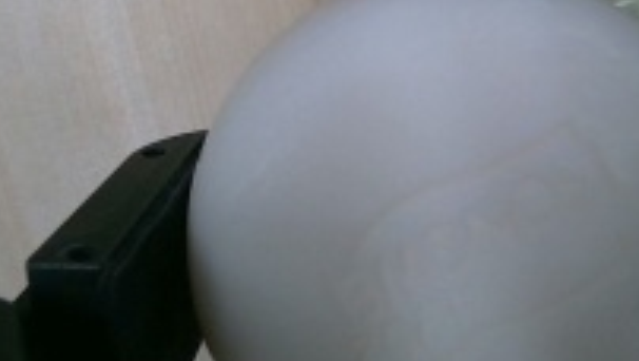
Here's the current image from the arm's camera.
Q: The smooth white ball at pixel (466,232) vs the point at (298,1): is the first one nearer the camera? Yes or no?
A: yes
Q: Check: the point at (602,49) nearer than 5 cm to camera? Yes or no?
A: no
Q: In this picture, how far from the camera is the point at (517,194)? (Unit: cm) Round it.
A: 6 cm
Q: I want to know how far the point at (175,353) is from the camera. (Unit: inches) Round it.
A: 3 in
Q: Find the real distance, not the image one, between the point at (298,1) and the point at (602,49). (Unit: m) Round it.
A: 0.11 m
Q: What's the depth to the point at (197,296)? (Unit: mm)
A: 78 mm
